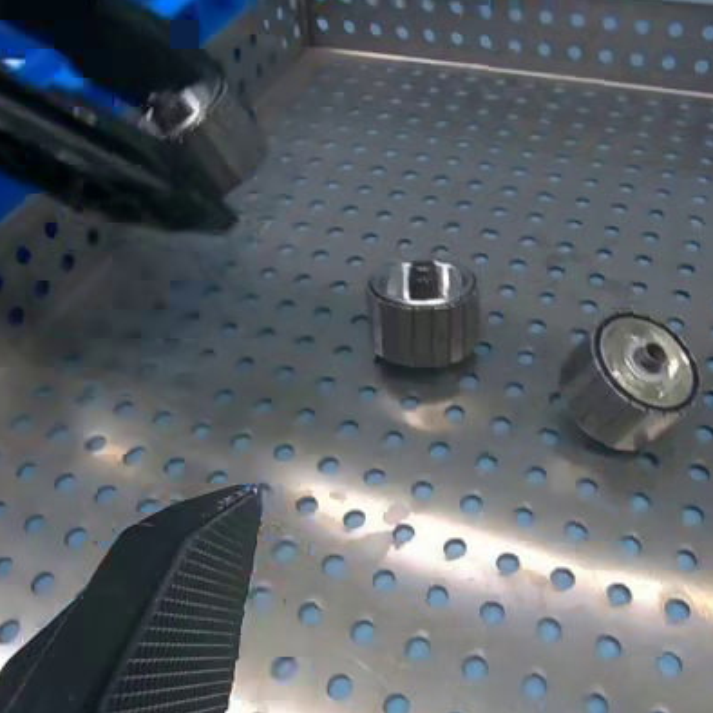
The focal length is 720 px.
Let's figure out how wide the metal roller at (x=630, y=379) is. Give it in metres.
0.042 m

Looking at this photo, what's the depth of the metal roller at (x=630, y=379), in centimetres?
21.2 cm

